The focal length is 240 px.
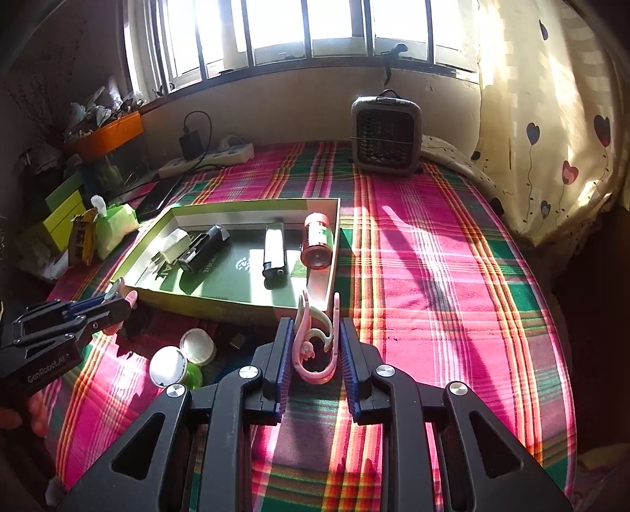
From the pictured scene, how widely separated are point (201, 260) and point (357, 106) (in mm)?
323

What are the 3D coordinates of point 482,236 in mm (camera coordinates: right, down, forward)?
(212, -34, 249)

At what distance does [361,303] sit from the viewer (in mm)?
202

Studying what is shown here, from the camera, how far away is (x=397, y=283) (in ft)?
0.700

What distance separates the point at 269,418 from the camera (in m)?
0.065

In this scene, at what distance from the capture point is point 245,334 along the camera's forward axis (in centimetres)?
18.1

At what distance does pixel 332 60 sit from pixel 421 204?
389 millimetres

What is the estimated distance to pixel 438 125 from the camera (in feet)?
1.456

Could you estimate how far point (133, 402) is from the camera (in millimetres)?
141

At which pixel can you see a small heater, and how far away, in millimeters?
(386, 136), 334 millimeters

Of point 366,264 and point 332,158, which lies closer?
point 366,264

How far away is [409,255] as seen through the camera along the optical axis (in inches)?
9.42

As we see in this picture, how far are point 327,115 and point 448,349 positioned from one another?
0.531m

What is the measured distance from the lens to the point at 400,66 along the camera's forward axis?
0.371 metres

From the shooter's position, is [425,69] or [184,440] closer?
[184,440]

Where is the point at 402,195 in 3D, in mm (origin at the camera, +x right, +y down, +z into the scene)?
(130, -101, 329)

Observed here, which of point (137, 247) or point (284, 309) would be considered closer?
point (284, 309)

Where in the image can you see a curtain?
(550, 117)

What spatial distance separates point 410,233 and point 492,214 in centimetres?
16.2
